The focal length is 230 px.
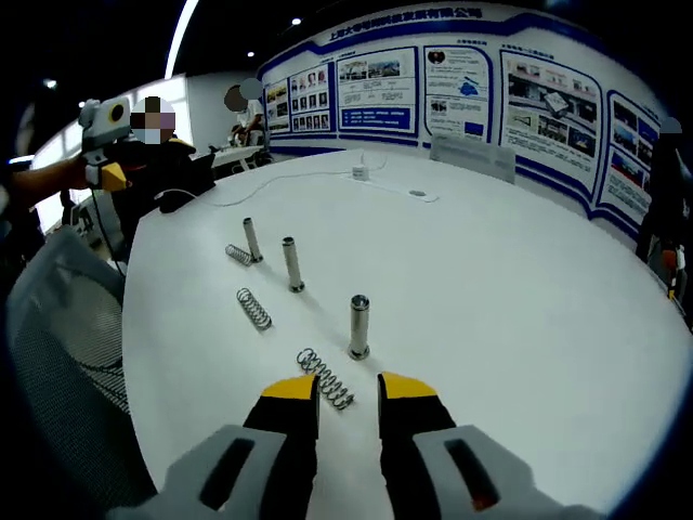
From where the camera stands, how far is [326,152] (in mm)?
3027

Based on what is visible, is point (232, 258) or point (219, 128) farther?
point (219, 128)

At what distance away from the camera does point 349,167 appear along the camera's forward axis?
73.3 centimetres

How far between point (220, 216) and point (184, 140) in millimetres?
4480

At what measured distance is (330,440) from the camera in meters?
0.114

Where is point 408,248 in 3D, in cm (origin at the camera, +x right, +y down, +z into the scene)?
(7.7, -2.6, 29.5)

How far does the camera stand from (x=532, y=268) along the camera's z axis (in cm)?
25.9

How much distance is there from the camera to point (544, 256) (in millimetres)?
287

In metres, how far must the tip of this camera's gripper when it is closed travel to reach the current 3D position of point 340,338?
0.058

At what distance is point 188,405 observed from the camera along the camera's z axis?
119mm

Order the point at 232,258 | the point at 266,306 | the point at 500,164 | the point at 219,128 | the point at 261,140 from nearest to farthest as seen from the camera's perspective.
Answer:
the point at 266,306 < the point at 232,258 < the point at 500,164 < the point at 261,140 < the point at 219,128

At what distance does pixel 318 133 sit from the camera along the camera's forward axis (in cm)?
293.3

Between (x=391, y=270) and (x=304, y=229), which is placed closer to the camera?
(x=391, y=270)

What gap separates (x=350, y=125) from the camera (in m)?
2.490

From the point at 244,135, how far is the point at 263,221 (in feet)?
8.892

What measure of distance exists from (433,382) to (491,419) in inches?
2.21

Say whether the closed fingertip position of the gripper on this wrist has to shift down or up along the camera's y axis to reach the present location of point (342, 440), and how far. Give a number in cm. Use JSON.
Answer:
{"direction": "down", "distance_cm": 4.6}

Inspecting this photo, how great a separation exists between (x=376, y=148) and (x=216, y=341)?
2.738 metres

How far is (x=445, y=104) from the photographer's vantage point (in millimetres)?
1593

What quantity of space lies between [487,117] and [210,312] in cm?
225.0

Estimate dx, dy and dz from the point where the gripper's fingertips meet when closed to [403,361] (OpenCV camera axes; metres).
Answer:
(0.037, 0.010, 0.038)

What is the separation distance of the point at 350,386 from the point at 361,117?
2884 millimetres

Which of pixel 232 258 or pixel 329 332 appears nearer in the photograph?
pixel 329 332

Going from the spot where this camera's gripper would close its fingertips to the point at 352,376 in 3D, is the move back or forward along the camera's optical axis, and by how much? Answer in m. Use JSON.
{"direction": "forward", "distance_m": 0.028}

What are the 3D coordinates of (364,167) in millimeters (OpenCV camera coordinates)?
(37, -263, 554)

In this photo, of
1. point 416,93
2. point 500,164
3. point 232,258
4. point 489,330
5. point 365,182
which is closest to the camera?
point 489,330

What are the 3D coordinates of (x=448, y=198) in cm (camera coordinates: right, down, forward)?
(22.9, -16.2, 47.9)
